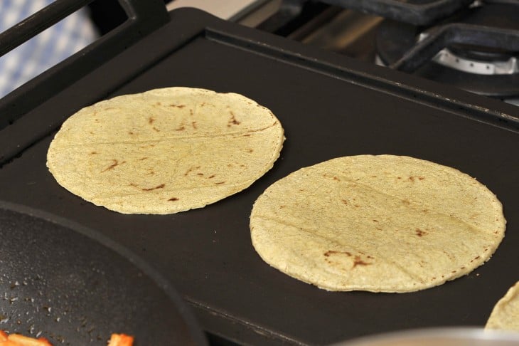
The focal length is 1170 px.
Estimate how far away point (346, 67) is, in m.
0.800
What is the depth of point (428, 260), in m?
0.652
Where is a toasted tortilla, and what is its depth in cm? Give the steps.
Position in the image: (376, 223)
Opposite edges: (250, 226), (504, 223)
Apparent size = √((504 − 250)² + (226 − 223)²) = 254 px
Actual size ≈ 14.7 cm
Depth = focal length × actual size ÷ apparent size = 1170 × 14.7 ÷ 254 = 67.7 cm
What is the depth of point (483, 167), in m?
0.725
